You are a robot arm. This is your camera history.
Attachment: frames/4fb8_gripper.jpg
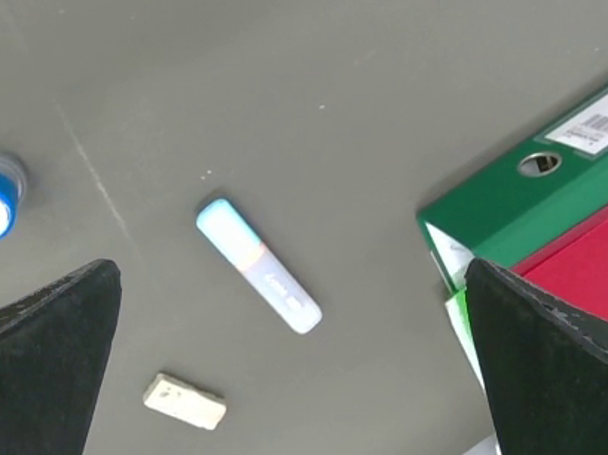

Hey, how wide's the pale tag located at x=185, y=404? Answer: 2.4 cm
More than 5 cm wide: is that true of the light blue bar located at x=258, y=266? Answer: no
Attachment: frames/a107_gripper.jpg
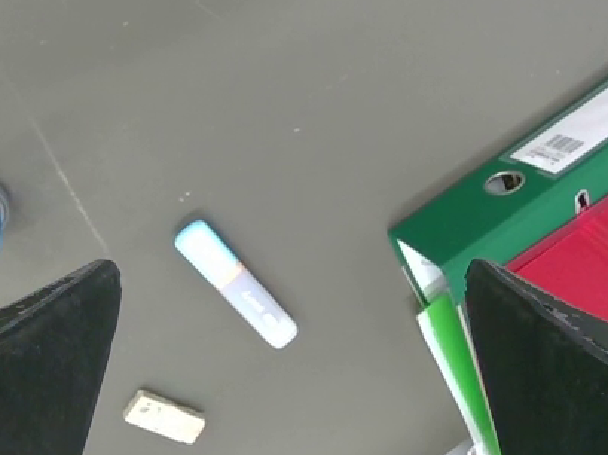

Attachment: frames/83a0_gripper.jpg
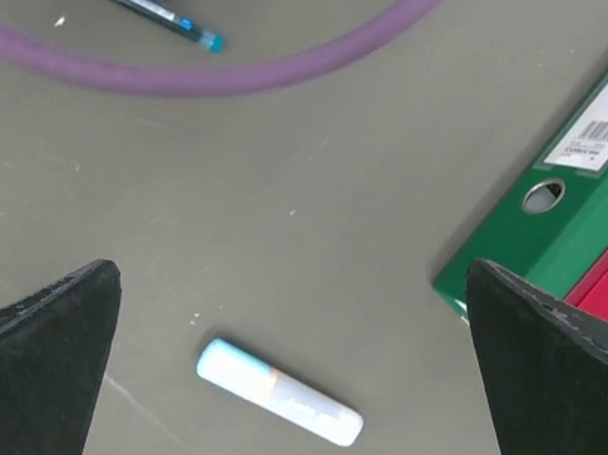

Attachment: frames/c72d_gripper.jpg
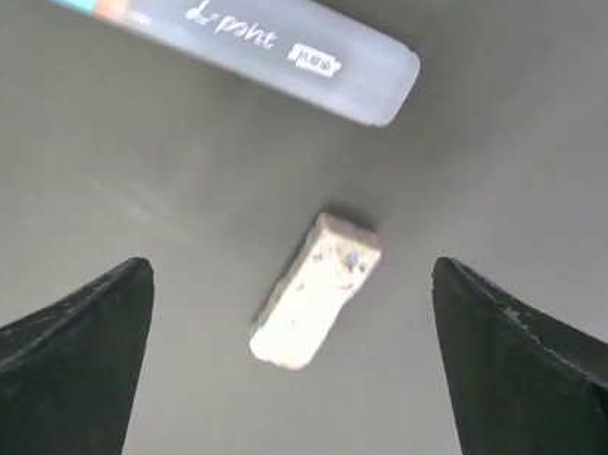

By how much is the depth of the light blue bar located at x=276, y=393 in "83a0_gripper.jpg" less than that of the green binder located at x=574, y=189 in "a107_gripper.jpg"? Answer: 5.9 cm
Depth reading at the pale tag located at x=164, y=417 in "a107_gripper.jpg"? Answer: 39.9 cm
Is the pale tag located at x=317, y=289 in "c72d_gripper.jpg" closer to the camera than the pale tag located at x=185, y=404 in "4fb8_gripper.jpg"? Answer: yes
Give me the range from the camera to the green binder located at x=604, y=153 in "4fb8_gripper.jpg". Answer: 39.2 cm
